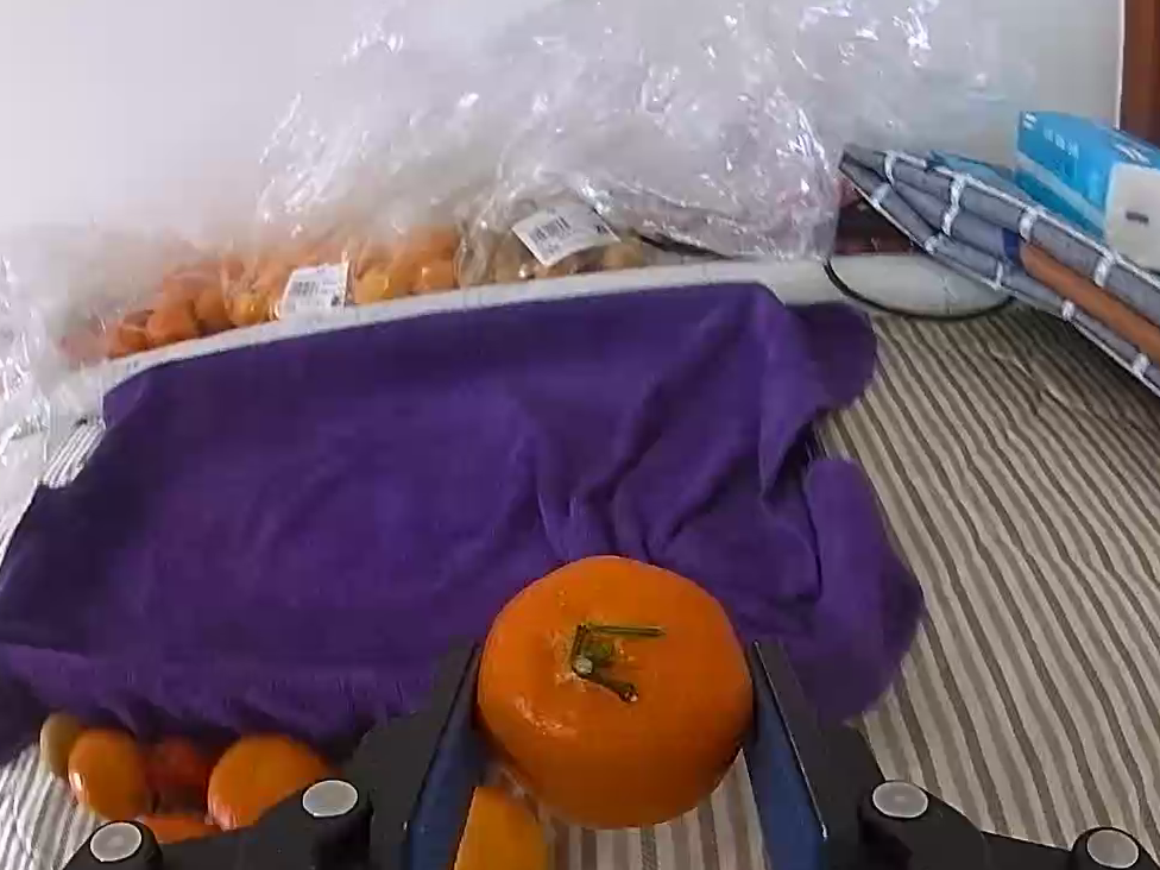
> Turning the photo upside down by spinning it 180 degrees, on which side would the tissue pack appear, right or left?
left
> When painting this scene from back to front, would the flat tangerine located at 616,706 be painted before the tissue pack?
no
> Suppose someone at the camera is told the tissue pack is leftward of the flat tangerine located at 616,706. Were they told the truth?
no
